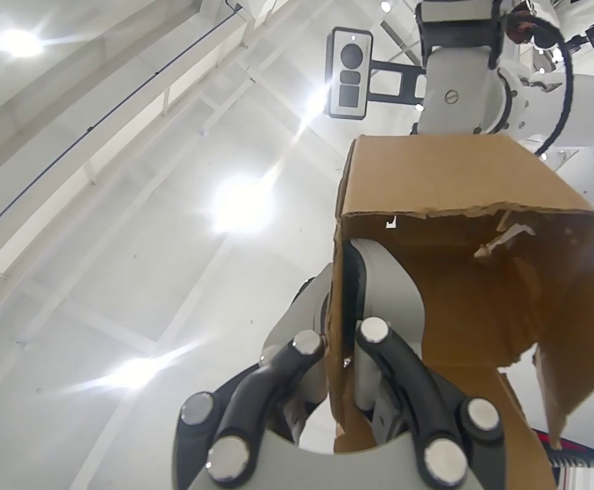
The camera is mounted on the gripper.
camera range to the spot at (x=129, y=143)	3.81 meters
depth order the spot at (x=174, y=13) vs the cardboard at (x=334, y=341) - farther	The spot at (x=174, y=13)
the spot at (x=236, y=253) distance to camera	3.91 meters
